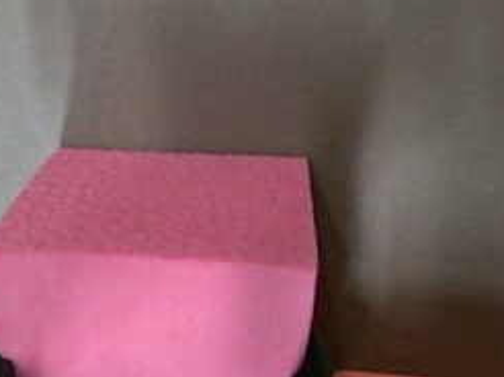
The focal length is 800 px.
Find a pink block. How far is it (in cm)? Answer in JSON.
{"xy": [146, 277], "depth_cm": 13.2}
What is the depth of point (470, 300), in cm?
19.4
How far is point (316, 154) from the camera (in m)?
0.185
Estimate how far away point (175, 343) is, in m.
0.134
